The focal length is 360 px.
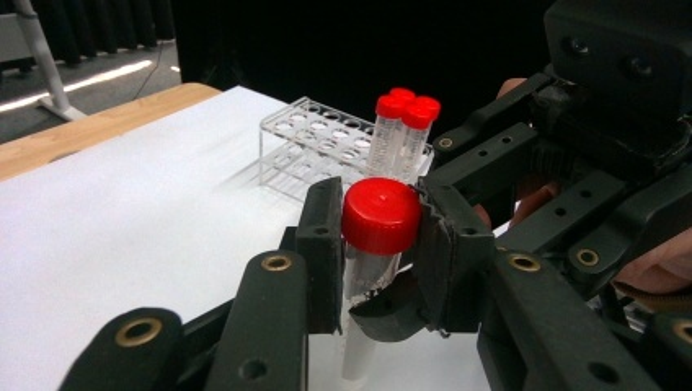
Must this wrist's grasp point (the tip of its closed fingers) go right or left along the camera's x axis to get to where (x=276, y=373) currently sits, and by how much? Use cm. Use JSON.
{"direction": "left", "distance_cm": 1.9}

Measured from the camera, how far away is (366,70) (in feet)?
3.361

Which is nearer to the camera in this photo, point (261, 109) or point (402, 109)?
point (402, 109)

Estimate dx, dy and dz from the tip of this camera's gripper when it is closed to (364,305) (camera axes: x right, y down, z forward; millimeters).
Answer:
(-3, 30, 8)

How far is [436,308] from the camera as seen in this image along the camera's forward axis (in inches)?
3.21

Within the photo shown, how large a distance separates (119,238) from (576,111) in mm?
322

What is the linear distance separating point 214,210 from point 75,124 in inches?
10.39

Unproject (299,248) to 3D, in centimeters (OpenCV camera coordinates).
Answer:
(-1.0, 1.1, 7.5)

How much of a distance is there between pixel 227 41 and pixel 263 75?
0.216 meters

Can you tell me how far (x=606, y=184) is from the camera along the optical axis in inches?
4.58

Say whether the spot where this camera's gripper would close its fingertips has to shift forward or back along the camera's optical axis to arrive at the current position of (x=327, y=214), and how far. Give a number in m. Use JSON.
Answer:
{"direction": "back", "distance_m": 0.031}

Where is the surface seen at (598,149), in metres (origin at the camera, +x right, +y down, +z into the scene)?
(0.089, -0.017, 0.125)

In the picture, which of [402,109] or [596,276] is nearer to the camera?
[596,276]

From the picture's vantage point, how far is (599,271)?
103 mm

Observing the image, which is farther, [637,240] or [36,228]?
[36,228]

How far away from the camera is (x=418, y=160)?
0.943 ft

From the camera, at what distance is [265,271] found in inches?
2.65

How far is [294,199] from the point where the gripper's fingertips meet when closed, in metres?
0.253

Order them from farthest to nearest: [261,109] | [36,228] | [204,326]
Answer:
[261,109], [36,228], [204,326]

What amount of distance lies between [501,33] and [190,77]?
1166 mm

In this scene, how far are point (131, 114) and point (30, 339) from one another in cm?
34.1

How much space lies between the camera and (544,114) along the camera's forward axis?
139 mm

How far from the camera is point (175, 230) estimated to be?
1.002 feet

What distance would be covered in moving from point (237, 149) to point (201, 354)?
1.245 ft

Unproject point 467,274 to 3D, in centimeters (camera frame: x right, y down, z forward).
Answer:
(2.6, 1.7, 7.5)

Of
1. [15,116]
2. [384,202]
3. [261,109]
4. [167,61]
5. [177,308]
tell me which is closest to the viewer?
[384,202]

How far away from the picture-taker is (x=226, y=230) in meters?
0.314
